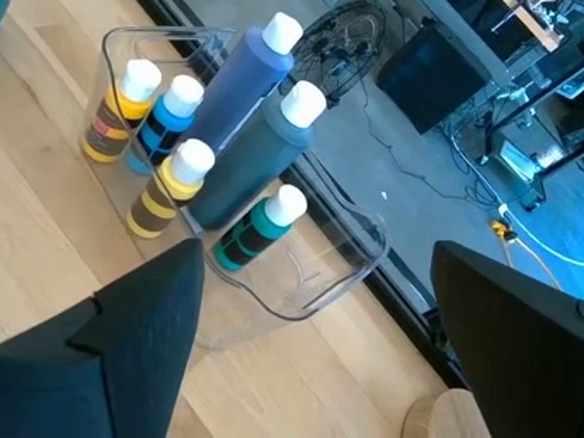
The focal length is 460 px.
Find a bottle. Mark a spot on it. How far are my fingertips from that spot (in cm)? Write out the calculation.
Where the fingertips would meet: at (324, 259), depth ~ 10.9 cm
Bottle: at (274, 138), depth ~ 33.7 cm
Forward = object depth - fingertip depth = 33.7 - 10.9 = 22.8 cm
Right of the fingertips ~ -1.5 cm
Down from the fingertips ~ -5.0 cm
Distance = sqrt(forward**2 + right**2 + down**2) = sqrt(22.8**2 + (-1.5)**2 + (-5.0)**2) = 23.4 cm
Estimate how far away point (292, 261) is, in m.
0.459
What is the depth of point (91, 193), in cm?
37.4
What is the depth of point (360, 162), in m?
2.215
